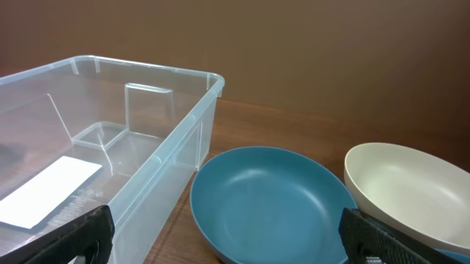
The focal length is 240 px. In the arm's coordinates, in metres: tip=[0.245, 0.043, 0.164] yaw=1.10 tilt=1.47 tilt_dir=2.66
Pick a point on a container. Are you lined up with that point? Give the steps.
Container: pixel (170, 147)
Going straight down, the gripper lands: below the image
Gap right in the image ~ -0.051 m
Gap up in the image ~ 0.107 m
Image right, in the arm's axes = (cos(yaw), sin(yaw)) = (cos(1.10), sin(1.10)) = (0.454, 0.891)
Image up, in the arm's axes = (-sin(yaw), cos(yaw)) = (-0.891, 0.454)
Move = gap right * image right + gap up * image up = -0.051 * (0.454, 0.891) + 0.107 * (-0.891, 0.454) = (-0.118, 0.003) m
Target = tip + move = (0.245, 0.043) + (-0.118, 0.003) = (0.127, 0.046) m
Distance to move = sqrt((-0.118)**2 + 0.003**2) = 0.118 m
Lined up (within 0.02 m)? 0.118 >= 0.02, so no
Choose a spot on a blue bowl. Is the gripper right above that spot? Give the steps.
Blue bowl: pixel (272, 202)
Going straight down, the gripper lands: below the image
Gap right in the image ~ 0.070 m
Gap up in the image ~ 0.175 m
Image right, in the arm's axes = (cos(yaw), sin(yaw)) = (cos(1.10), sin(1.10)) = (0.454, 0.891)
Image up, in the arm's axes = (-sin(yaw), cos(yaw)) = (-0.891, 0.454)
Move = gap right * image right + gap up * image up = 0.070 * (0.454, 0.891) + 0.175 * (-0.891, 0.454) = (-0.124, 0.142) m
Target = tip + move = (0.245, 0.043) + (-0.124, 0.142) = (0.121, 0.185) m
Distance to move = sqrt((-0.124)**2 + 0.142**2) = 0.189 m
Lined up (within 0.02 m)? 0.189 >= 0.02, so no
